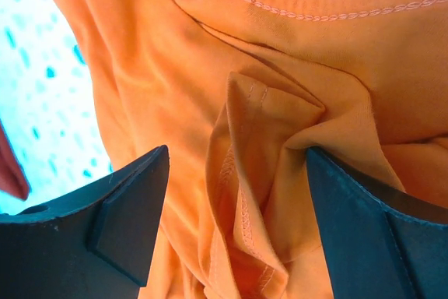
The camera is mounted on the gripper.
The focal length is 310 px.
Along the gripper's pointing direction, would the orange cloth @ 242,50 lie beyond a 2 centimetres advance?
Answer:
Yes
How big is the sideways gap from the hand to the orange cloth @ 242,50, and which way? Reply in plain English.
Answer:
I need to move sideways to line up with the orange cloth @ 242,50, and the move is 0.2 centimetres to the right.
